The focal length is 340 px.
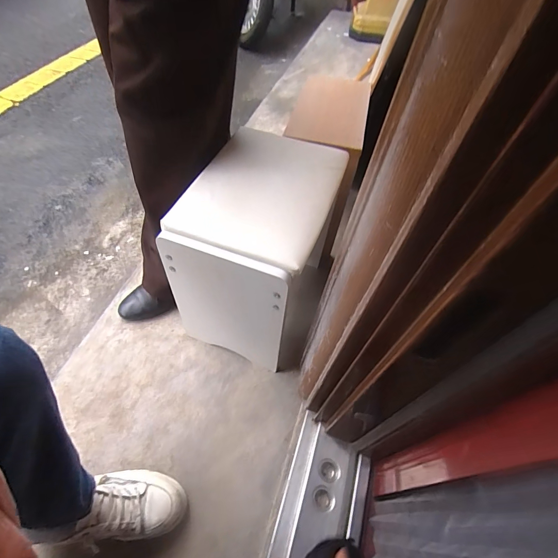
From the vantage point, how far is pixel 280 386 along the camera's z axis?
0.720m

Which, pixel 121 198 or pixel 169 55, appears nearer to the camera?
pixel 169 55

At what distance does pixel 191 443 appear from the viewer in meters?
0.647

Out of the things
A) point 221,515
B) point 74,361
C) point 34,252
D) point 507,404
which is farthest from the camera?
point 34,252

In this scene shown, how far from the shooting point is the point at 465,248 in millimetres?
224

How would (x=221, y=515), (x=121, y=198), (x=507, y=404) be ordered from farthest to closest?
(x=121, y=198)
(x=221, y=515)
(x=507, y=404)

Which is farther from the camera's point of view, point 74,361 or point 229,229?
point 74,361

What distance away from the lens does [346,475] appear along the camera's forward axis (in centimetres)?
54.9

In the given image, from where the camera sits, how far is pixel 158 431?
65.2 centimetres

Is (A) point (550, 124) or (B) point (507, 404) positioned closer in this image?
(A) point (550, 124)

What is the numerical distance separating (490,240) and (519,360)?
99 mm

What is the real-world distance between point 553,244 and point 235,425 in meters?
0.618

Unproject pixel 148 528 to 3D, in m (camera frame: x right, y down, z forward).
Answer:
(-0.206, 0.389, 0.522)

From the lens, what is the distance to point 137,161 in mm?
530

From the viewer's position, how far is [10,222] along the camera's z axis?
1.115 meters

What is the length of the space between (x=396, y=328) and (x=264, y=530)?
1.558 feet

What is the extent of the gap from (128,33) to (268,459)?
71.9cm

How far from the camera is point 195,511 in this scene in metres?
0.586

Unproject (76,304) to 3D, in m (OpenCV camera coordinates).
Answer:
(-0.588, 0.072, 0.927)

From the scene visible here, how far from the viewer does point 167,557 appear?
55.1 cm

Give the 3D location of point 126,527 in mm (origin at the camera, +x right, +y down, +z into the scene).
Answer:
(-235, 379, 508)

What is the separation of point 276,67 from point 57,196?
1302mm

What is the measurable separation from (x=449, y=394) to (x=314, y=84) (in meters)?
0.671
